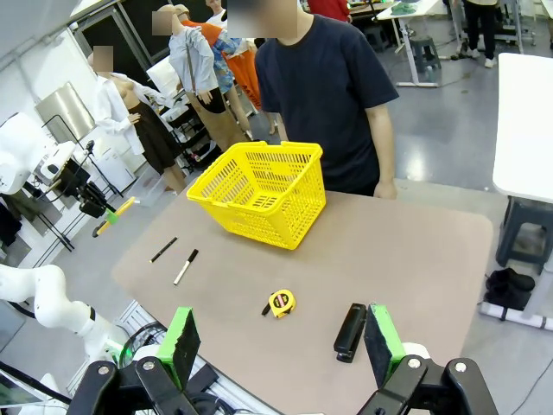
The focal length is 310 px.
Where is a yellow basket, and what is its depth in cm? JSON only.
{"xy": [262, 190], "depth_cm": 106.2}
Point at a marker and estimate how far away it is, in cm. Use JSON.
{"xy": [194, 252], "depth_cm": 98.3}
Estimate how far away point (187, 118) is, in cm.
314.1
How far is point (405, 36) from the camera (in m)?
2.71
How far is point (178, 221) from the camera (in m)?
1.17
